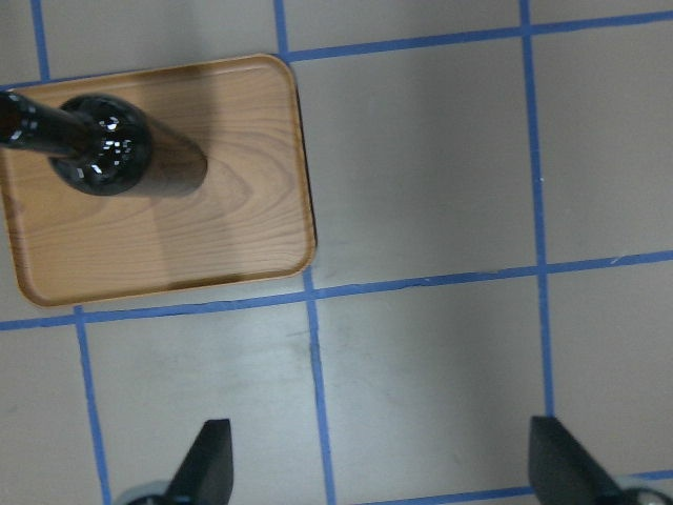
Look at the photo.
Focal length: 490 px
How far into the scene is the surface at (x=615, y=47), counting from the camera? Roughly is fine. Answer: 486 mm
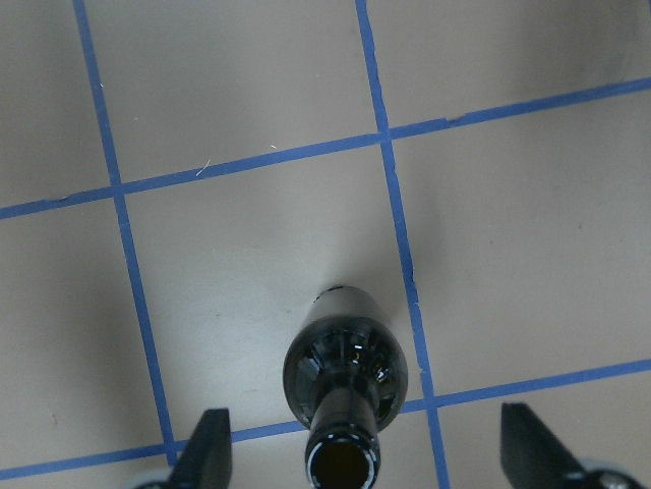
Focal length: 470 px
How far into the scene is the surface at (x=17, y=181), counting from the camera? Roughly is fine. Answer: 422 mm
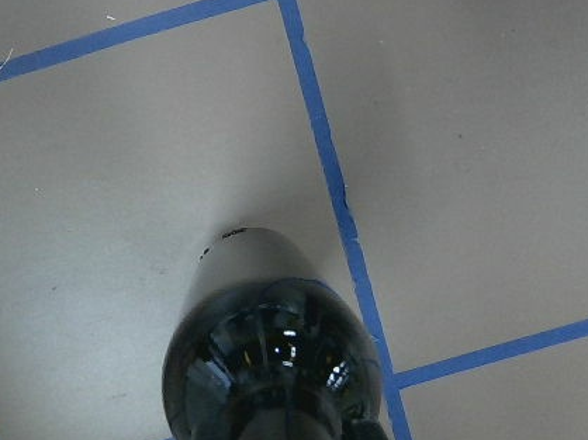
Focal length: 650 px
How far into the scene is the surface at (x=538, y=380), counting from the camera? Roughly is fine. Answer: 402 mm
